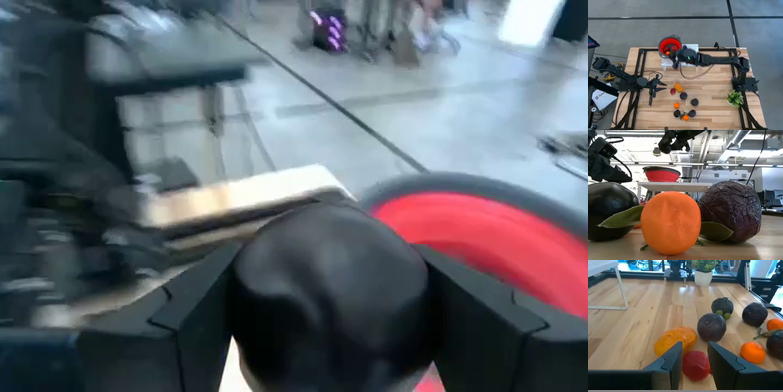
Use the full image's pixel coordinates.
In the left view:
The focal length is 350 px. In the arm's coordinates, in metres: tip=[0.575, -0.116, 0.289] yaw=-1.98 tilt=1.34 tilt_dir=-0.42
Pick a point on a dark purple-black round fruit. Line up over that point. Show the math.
Dark purple-black round fruit: at (330, 289)
Spot straight below the gripper: (325, 258)
Gap right in the image ≈ -0.002 m
Gap up in the image ≈ -0.026 m
Image right, in the arm's axes = (cos(yaw), sin(yaw)) = (cos(-1.98), sin(-1.98)) = (-0.398, -0.917)
Image up, in the arm's axes = (-sin(yaw), cos(yaw)) = (0.917, -0.398)
Move = gap right · image right + gap up · image up = -0.002 · (-0.398, -0.917) + (-0.026) · (0.917, -0.398) = (-0.023, 0.012) m
New position = tip + move = (0.575, -0.116) + (-0.023, 0.012) = (0.552, -0.104) m
Length of the move = √((-0.023)² + 0.012²) = 0.026 m
Lined up already (within 0.02 m)? 0.026 ≥ 0.02, so no
